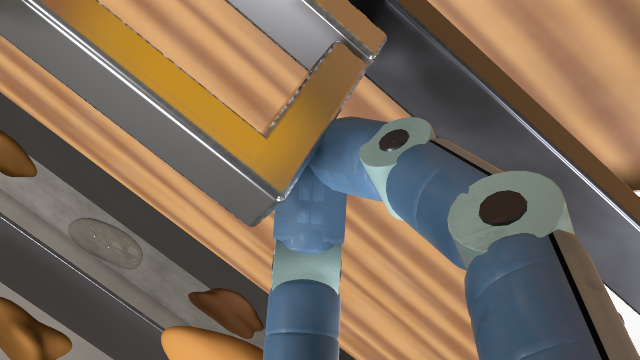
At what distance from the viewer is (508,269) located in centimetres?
7.2

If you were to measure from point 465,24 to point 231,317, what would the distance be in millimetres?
1320

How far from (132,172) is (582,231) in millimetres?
592

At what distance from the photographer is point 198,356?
0.788 m

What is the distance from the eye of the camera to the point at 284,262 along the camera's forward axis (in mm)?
127

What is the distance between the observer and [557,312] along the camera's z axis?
0.064m

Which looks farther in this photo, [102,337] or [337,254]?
[102,337]

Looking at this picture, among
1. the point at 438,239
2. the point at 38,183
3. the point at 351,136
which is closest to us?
the point at 438,239

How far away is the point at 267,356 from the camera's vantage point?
0.398 ft

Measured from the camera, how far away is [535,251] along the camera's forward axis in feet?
0.237

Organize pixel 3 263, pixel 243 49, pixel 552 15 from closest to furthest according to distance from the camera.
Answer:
pixel 552 15, pixel 243 49, pixel 3 263

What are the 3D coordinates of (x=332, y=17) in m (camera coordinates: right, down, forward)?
(0.003, -0.044, 0.143)

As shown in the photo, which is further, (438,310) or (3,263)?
(3,263)

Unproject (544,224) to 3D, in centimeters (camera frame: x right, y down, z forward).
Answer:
(3.2, 0.6, 7.5)

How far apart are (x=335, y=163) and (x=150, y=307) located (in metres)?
3.017

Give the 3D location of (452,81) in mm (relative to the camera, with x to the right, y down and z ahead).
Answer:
(42, -31, 167)

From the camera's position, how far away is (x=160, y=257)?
2599 mm

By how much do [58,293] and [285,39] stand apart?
58.17 inches

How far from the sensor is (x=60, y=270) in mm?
1308

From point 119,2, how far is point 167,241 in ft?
4.451

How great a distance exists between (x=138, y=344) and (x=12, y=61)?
1.010 m

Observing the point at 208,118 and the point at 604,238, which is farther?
the point at 604,238

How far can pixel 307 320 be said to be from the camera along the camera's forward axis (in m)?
0.121
